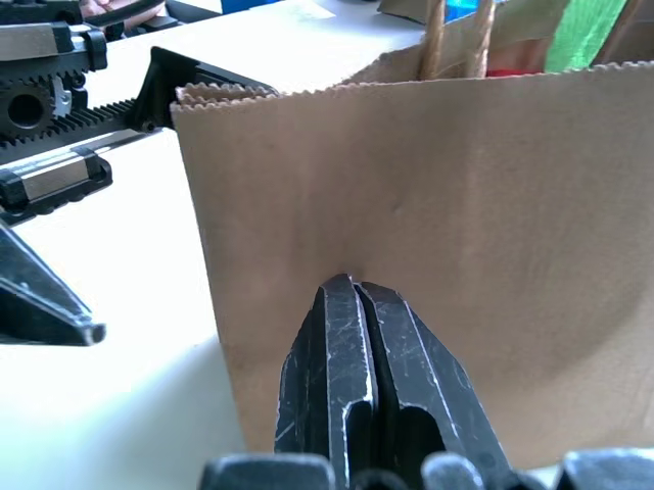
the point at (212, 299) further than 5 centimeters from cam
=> Yes
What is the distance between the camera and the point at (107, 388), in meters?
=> Around 0.18 meters.
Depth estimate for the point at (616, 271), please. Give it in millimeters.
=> It's roughly 104 millimeters from the lens.
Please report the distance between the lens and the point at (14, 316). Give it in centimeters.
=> Looks like 8 centimeters.
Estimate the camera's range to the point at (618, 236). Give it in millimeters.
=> Somewhere near 100 millimeters.
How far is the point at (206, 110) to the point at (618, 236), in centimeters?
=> About 10 centimeters, straight-line.
